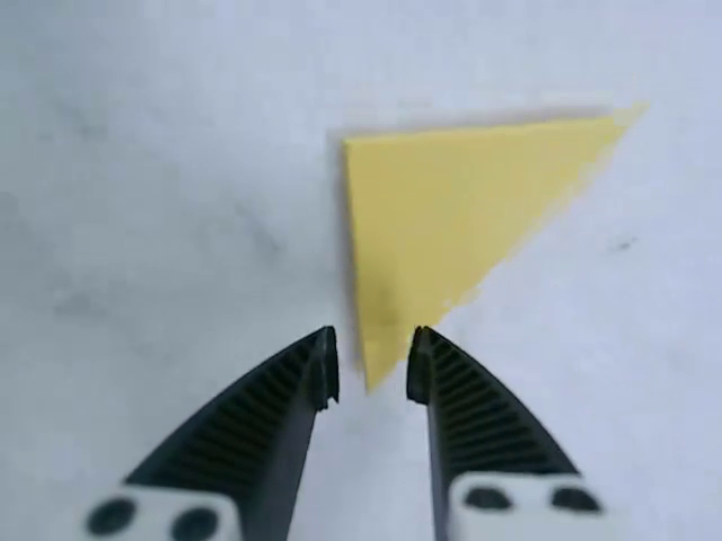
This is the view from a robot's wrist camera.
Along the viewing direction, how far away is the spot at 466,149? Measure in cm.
11.9 cm
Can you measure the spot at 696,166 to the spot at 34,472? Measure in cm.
20.6 cm
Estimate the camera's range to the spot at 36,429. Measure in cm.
15.2 cm
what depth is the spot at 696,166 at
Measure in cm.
12.2 cm
